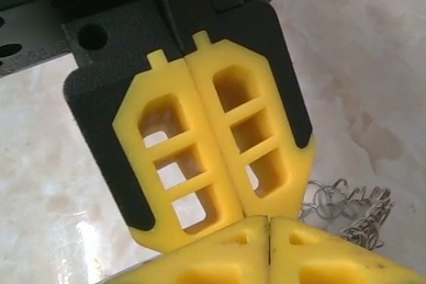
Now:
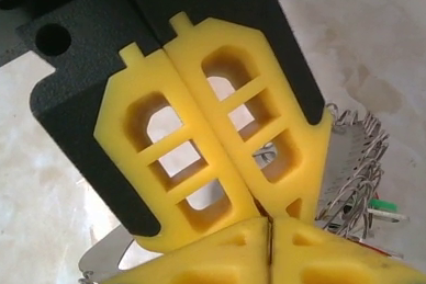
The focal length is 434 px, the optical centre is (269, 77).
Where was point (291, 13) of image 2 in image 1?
[300, 61]
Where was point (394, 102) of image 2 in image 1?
[396, 149]
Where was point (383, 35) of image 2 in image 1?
[386, 86]
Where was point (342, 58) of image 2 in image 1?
[346, 106]
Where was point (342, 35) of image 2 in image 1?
[347, 84]
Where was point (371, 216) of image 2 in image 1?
hidden
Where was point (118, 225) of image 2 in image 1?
[121, 256]
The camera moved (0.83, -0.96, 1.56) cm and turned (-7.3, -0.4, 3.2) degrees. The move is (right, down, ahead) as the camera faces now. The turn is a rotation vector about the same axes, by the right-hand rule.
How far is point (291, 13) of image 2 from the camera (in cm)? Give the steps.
In image 1: (300, 61)
Lens distortion: small
With the camera's turn undone = (300, 61) rotated by (7.3, 0.4, -3.2) degrees = (301, 3)
Shift in x = 301 − 291 = 10 px
Pixels from centre = 301 − 269 = 32 px
Depth = (focal length × move right − pixels from centre × move ahead) ÷ shift = (434 × 0.83 − 32 × 1.56) ÷ 10 = (360.22 − 49.92) ÷ 10 = 310.3 ÷ 10 = 31.0 cm
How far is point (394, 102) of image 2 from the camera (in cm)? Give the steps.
In image 1: (396, 149)
Lens distortion: small
With the camera's turn undone = (396, 149) rotated by (7.3, 0.4, -3.2) degrees = (400, 86)
Shift in y = 86 − 102 = -16 px
Pixels from centre = 86 − 77 = 9 px
Depth = (focal length × move down − pixels from centre × move ahead) ÷ shift = (434 × (-0.96) − 9 × 1.56) ÷ (-16) = (-416.64 − 14.04) ÷ (-16) = -430.68 ÷ (-16) = 26.9 cm
